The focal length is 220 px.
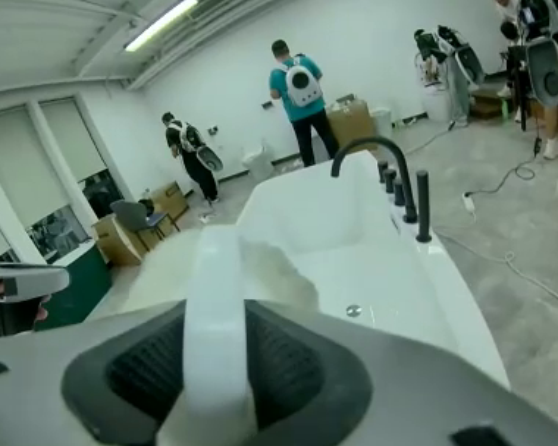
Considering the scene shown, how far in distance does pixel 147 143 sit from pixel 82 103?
1.26m

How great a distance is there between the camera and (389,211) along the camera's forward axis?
0.76 m

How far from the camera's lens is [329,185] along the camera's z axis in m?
1.32

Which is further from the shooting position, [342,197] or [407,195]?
[342,197]

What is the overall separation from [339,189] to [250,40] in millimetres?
2950

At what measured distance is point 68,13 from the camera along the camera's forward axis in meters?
0.92

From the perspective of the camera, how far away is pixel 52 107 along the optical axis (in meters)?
1.69

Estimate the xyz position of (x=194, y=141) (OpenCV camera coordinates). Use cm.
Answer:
(-108.5, -106.9, 263.4)

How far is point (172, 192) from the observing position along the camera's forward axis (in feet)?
9.92

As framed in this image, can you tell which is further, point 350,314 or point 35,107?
point 35,107

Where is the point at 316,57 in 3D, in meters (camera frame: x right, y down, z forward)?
(0.657, -2.343, 2.764)

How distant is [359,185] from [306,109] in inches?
54.78

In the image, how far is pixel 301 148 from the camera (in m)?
2.57

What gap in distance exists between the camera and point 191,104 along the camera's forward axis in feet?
10.62

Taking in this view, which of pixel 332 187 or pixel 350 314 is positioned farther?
pixel 332 187

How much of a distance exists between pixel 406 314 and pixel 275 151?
332.6 centimetres

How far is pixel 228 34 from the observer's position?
261.4cm
